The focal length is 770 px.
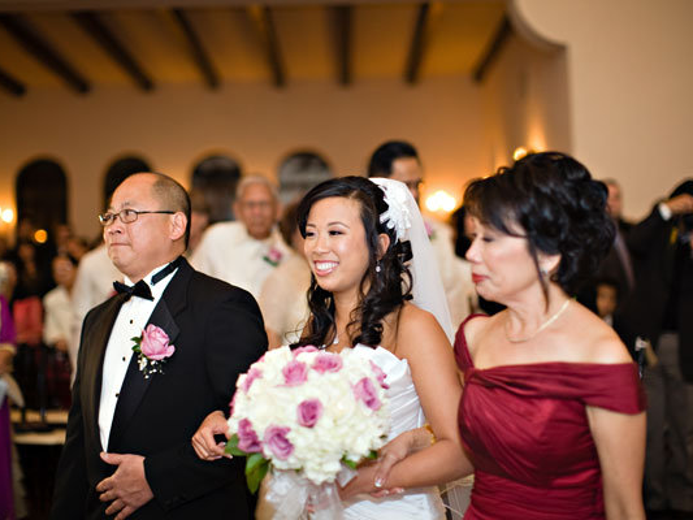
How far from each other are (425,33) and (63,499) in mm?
11166

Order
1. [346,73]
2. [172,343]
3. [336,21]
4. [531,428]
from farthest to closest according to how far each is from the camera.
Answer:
[346,73] > [336,21] > [172,343] > [531,428]

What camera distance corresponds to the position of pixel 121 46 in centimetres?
1329

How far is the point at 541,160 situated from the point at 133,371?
4.93 ft

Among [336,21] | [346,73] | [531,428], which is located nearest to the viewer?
[531,428]

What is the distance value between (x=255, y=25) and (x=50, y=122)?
6409 mm

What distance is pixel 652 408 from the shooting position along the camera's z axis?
16.9 feet

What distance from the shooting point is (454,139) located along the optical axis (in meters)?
16.0

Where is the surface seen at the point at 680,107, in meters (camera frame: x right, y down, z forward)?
(3.37, -1.54, 7.79)

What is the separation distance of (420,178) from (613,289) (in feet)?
6.50

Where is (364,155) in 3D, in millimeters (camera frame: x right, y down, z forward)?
(378, -2178, 15961)

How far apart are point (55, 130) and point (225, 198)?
3867 mm

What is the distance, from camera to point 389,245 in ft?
8.61

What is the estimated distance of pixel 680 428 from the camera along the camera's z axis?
17.0 ft

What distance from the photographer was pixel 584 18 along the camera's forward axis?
7.86m

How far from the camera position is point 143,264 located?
8.97 ft

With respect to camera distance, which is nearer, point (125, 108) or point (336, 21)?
point (336, 21)

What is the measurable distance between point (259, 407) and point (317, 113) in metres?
14.6

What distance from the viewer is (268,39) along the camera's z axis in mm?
12590

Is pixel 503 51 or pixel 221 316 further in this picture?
pixel 503 51

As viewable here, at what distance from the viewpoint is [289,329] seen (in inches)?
166

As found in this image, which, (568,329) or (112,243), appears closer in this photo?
(568,329)

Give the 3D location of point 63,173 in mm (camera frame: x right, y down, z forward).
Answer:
(-5962, -1819, 16031)
